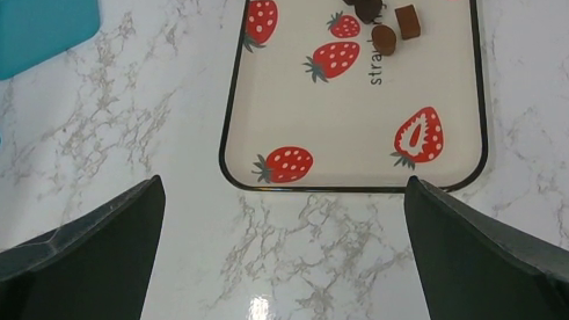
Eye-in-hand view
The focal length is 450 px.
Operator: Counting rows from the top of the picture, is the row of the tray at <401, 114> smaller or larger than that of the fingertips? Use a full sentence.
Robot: The row number is smaller for the tray at <401, 114>.
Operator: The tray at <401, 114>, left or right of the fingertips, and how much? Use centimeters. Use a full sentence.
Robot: The arm's lateral step to align the jaws with the tray at <401, 114> is 11.9 centimetres right.
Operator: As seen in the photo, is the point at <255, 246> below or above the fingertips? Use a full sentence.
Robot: In the photo, the point at <255, 246> is below the fingertips.
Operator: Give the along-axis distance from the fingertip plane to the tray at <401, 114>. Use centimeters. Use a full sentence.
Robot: The tray at <401, 114> lies ahead of the gripper tips, along the gripper axis, by 22.6 centimetres.
